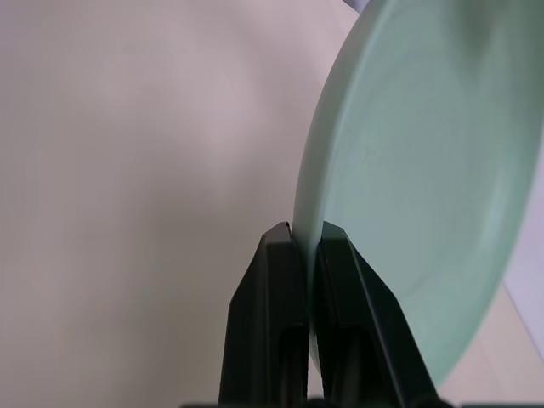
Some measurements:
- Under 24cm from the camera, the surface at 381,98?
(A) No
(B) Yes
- (B) Yes
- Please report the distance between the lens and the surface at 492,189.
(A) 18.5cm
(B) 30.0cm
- (A) 18.5cm
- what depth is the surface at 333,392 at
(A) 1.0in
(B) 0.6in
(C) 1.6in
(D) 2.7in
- (D) 2.7in
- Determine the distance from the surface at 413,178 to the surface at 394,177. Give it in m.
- 0.014m
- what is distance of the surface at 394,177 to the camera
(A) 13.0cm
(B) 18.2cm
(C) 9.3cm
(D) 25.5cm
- (A) 13.0cm
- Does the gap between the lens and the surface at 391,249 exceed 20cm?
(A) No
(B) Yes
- (A) No
